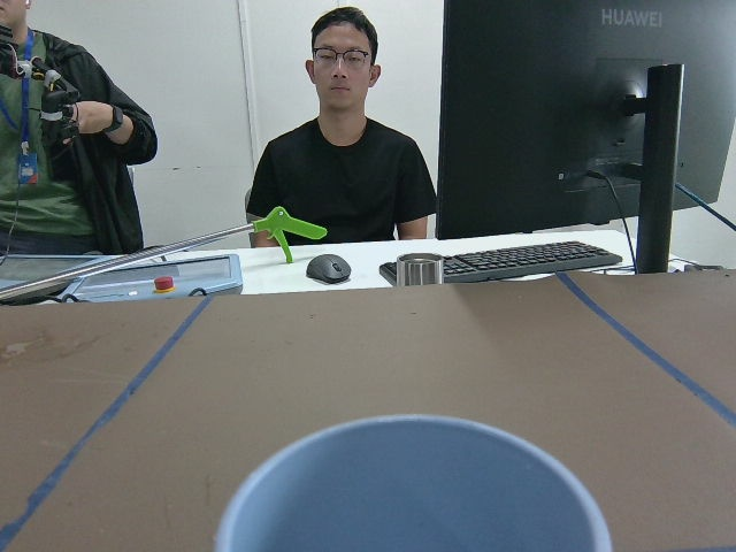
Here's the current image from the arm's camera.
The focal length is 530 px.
From where this photo was taken, how far away is the spot at (5,259) in metres? Round it.
Approx. 1.14 metres.

Could you check if the spot at (265,113) is closer to the camera than 2 metres? (Y/N)
N.

distance from camera to the spot at (376,305) in metres? Round it.
Approx. 0.55 metres.

Does the spot at (16,162) appear deeper in the image than the spot at (658,31)? (Y/N)
Y.

Measure the spot at (16,162) to the spot at (713,278), straight line. Report lengths in metres. Round it.
Approx. 1.68 metres.

please estimate depth for the spot at (713,278)
Report lengths in metres. Round it.
Approx. 0.59 metres.

